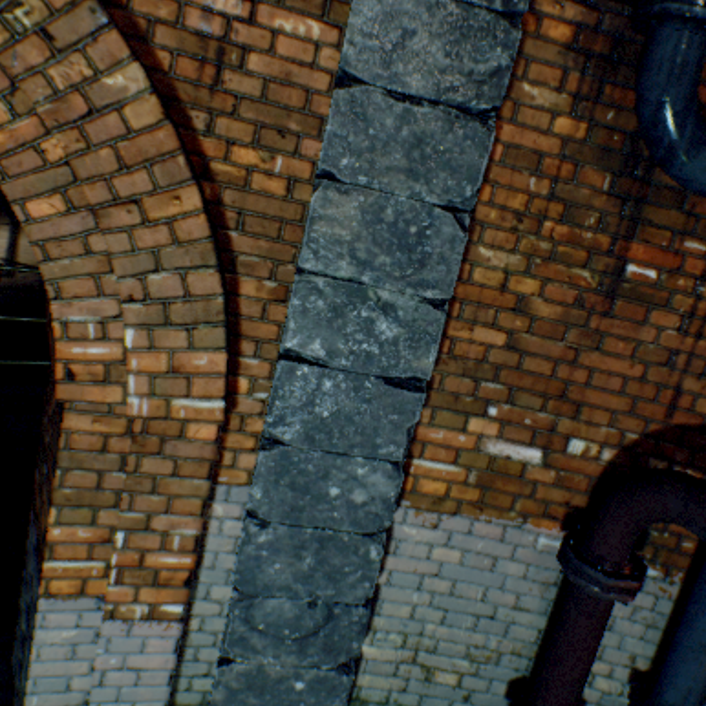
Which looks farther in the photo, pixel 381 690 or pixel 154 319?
pixel 381 690

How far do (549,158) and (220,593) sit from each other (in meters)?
2.63

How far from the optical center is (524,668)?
130 inches

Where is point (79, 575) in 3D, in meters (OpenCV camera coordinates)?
(-1.26, 1.02, 3.00)

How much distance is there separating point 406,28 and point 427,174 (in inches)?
21.9

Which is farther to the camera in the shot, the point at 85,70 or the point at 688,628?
the point at 688,628

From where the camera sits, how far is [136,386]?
255 cm

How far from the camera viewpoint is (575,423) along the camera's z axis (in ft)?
9.35

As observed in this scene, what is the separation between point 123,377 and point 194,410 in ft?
1.14

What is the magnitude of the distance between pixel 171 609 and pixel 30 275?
8561 millimetres

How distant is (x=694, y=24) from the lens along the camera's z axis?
1.86 m

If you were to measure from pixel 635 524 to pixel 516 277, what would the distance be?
120 cm

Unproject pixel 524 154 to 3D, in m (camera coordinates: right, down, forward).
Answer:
(0.77, -0.89, 2.48)

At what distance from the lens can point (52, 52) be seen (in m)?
2.06

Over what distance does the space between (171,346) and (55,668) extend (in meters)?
1.81

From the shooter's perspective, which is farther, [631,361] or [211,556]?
[211,556]

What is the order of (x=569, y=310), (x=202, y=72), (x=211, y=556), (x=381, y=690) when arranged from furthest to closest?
(x=381, y=690), (x=211, y=556), (x=569, y=310), (x=202, y=72)

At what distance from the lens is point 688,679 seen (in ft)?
9.04

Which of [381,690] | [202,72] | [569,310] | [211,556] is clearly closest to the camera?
[202,72]

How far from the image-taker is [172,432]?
2.67 m

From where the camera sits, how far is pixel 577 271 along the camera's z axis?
263 cm

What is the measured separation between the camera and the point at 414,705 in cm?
341

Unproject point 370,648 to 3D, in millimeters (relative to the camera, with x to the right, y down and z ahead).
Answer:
(113, 1555, 3290)
